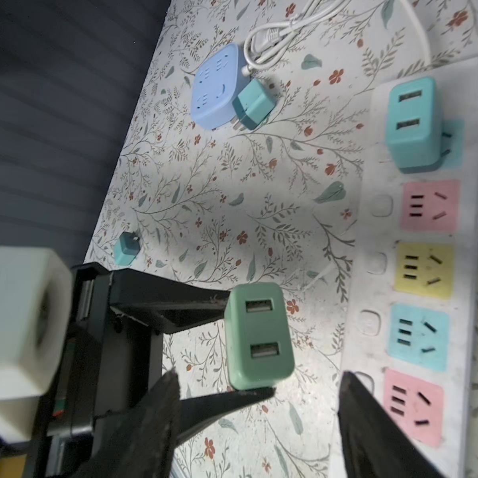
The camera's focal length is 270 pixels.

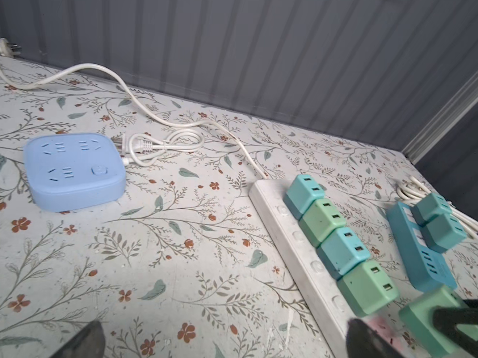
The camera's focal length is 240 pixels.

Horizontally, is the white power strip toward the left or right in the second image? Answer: right
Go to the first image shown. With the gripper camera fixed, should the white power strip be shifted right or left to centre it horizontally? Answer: left
